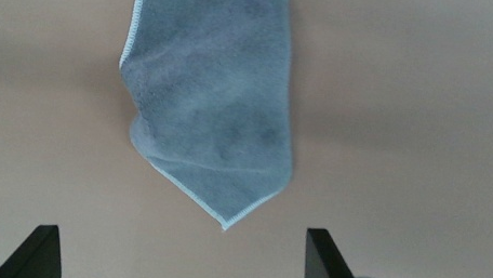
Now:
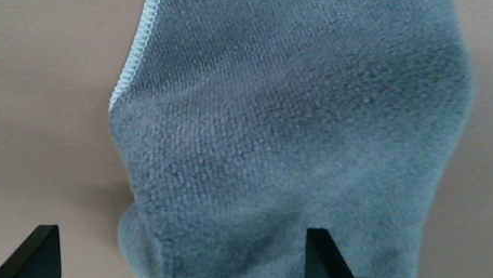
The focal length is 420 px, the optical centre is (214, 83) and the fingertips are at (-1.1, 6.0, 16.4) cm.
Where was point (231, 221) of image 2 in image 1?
[179, 112]
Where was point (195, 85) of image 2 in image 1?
[162, 52]
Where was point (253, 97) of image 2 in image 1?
[186, 57]
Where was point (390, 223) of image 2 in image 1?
[265, 115]
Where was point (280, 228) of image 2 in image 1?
[205, 118]
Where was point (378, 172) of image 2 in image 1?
[250, 89]
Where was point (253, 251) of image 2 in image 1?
[193, 129]
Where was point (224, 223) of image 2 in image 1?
[175, 113]
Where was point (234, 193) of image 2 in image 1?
[177, 99]
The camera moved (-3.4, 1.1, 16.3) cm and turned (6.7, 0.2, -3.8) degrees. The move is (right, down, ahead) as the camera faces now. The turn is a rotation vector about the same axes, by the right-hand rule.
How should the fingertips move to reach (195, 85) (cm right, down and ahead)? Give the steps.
In image 1: (162, 52)
Lens distortion: small
Corrected for the turn = (162, 52) rotated by (-6.7, -0.2, 3.8) degrees = (161, 98)
Disparity in x = 161 - 195 = -34 px
Pixels from centre = 161 - 214 = -53 px
Depth = (focal length × move right - pixels from centre × move ahead) / disparity = (420 × (-3.4) - (-53) × 16.3) / (-34) = (-1428 - (-863.9)) / (-34) = -564.1 / (-34) = 16.6 cm
Right of the camera = (x - centre x) × depth / focal length = (195 - 214) × 16.6 / 420 = -0.8 cm
Down from the camera = (y - centre y) × depth / focal length = (85 - 83) × 16.6 / 420 = 0.1 cm
Offset = (right, down, depth) - fingertips = (-0.8, 0.1, 16.6) - (-1.1, 6.0, 16.4) = (0.3, -5.9, 0.2) cm
Would closing now pinch that exact spot? no
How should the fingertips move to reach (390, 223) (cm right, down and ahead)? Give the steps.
In image 1: (265, 115)
Lens distortion: small
Corrected for the turn = (265, 115) rotated by (-6.7, -0.2, 3.8) degrees = (260, 168)
Disparity in x = 260 - 390 = -130 px
Pixels from centre = 260 - 214 = 46 px
Depth = (focal length × move right - pixels from centre × move ahead) / disparity = (420 × (-3.4) - 46 × 16.3) / (-130) = (-1428 - 749.8) / (-130) = -2177.8 / (-130) = 16.8 cm
Right of the camera = (x - centre x) × depth / focal length = (390 - 214) × 16.8 / 420 = 7.0 cm
Down from the camera = (y - centre y) × depth / focal length = (223 - 83) × 16.8 / 420 = 5.6 cm
Offset = (right, down, depth) - fingertips = (7.0, 5.6, 16.8) - (-1.1, 6.0, 16.4) = (8.1, -0.4, 0.4) cm
Would closing now pinch that exact spot? no
